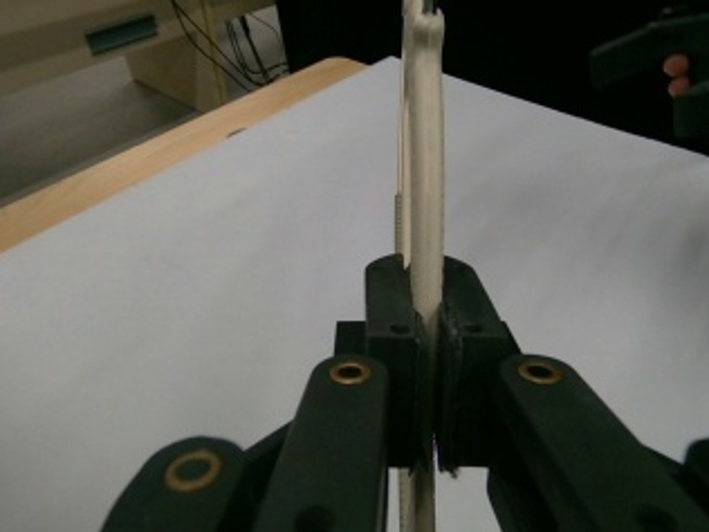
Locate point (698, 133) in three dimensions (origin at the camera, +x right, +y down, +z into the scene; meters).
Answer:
(0.171, -0.066, 0.237)

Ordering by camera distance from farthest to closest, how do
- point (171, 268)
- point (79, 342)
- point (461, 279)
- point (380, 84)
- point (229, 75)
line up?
1. point (229, 75)
2. point (380, 84)
3. point (171, 268)
4. point (79, 342)
5. point (461, 279)

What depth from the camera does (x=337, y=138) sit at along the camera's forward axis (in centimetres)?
51.9

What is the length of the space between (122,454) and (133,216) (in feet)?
0.73

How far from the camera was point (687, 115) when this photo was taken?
0.23m

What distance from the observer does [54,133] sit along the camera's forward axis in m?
1.72

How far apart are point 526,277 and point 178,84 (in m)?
1.80

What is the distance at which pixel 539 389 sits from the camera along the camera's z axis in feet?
0.21

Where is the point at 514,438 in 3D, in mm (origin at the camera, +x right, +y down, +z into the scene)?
(21, 22, 62)

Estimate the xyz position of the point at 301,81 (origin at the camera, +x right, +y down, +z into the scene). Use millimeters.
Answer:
(-72, -250, 663)

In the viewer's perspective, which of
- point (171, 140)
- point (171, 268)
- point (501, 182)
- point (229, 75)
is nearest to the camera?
point (171, 268)

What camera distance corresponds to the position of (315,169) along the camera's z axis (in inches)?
18.83

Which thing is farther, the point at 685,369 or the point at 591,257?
the point at 591,257

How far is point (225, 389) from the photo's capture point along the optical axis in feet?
1.00

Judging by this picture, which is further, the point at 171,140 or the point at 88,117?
the point at 88,117

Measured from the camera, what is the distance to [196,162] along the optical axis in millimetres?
488

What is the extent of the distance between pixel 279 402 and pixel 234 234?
16.6cm

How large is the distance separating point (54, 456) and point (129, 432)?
1.56 inches

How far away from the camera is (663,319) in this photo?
33.8 cm

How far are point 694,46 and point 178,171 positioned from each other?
42.4 cm

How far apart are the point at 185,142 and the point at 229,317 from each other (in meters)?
0.29

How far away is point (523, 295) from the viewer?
1.174ft

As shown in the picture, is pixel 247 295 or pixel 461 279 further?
pixel 247 295
